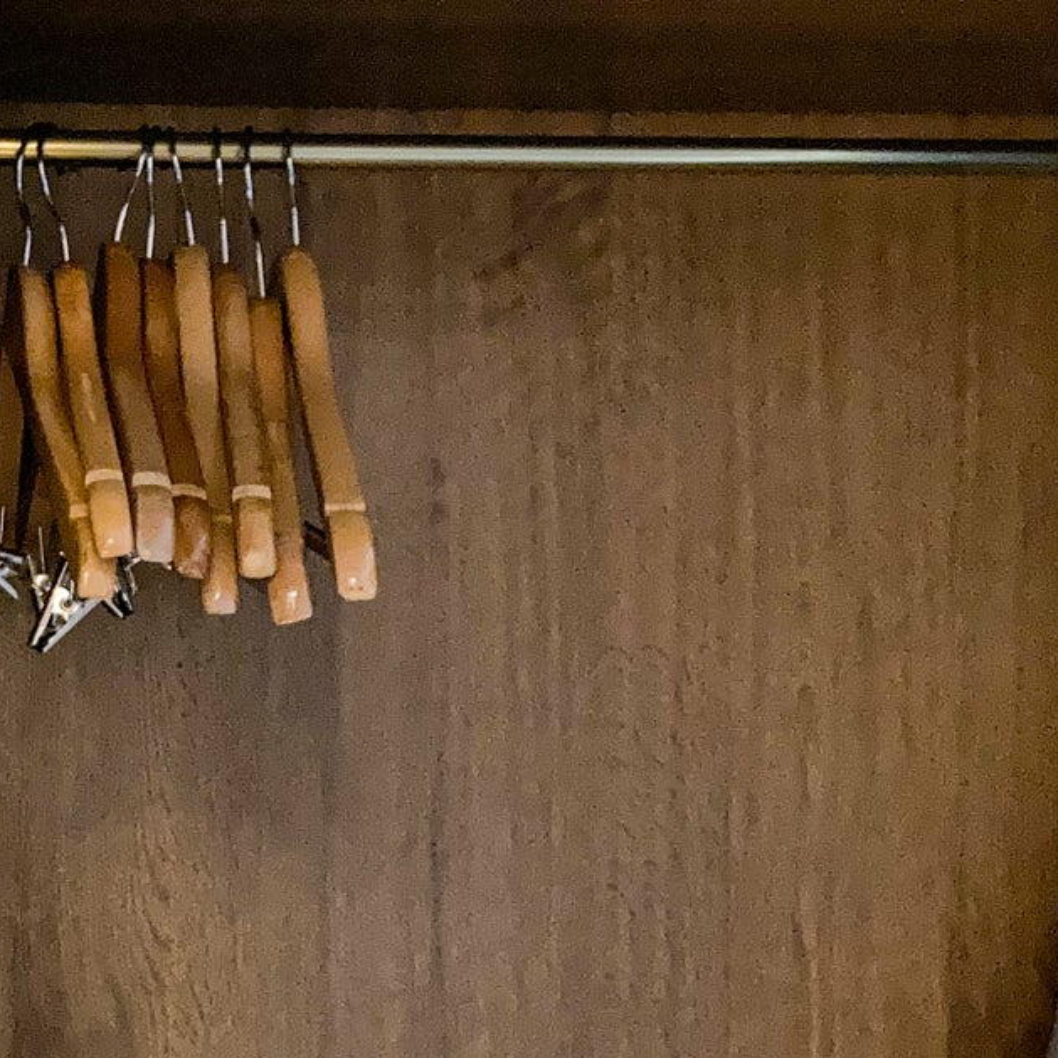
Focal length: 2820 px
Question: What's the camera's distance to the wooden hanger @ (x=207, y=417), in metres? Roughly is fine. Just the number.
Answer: 1.43

